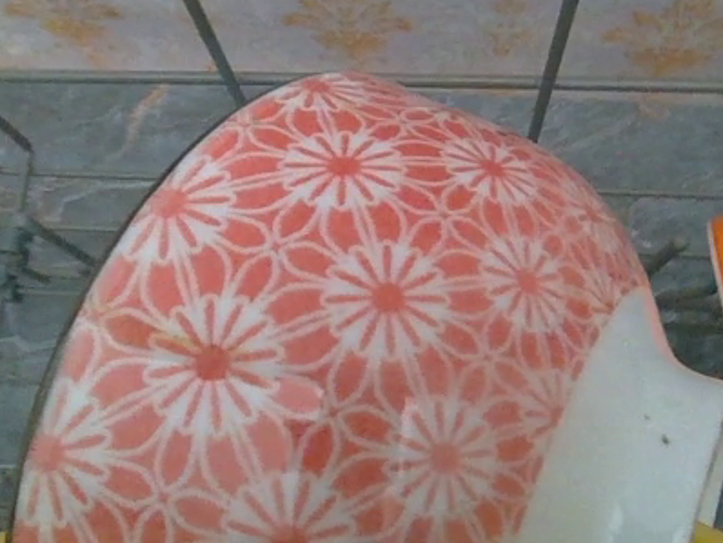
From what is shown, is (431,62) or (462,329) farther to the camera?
(431,62)

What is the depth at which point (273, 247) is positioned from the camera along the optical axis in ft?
0.237

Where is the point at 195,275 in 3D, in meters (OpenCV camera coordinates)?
(-0.017, 0.000, 0.071)

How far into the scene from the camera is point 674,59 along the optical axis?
0.320m

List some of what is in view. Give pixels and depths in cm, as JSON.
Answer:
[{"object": "coral bowl", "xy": [347, 405], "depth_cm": 6.6}]

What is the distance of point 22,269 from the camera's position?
34.3cm

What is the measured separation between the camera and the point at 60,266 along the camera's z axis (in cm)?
34.4

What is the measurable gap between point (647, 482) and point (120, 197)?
0.324m

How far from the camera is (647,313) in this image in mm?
83

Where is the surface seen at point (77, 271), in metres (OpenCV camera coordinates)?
(-0.138, 0.000, 0.342)

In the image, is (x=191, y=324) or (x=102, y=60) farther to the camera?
(x=102, y=60)

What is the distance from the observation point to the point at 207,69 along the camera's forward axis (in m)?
0.373

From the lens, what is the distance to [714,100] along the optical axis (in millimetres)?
336

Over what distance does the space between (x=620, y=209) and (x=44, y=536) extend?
301 mm

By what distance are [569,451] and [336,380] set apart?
0.025 metres

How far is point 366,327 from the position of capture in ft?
0.226

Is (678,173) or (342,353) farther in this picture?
(678,173)
